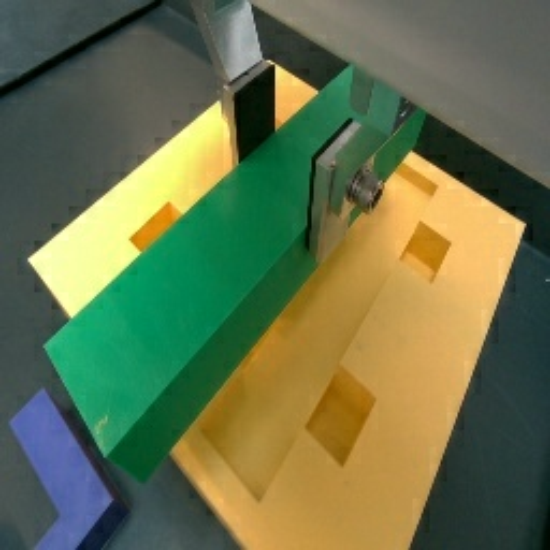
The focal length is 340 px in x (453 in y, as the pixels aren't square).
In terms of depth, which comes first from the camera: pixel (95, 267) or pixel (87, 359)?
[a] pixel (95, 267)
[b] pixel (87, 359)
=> [b] pixel (87, 359)
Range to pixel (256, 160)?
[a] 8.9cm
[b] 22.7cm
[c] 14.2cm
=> [c] 14.2cm
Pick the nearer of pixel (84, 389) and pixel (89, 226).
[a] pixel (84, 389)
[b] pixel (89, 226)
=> [a] pixel (84, 389)
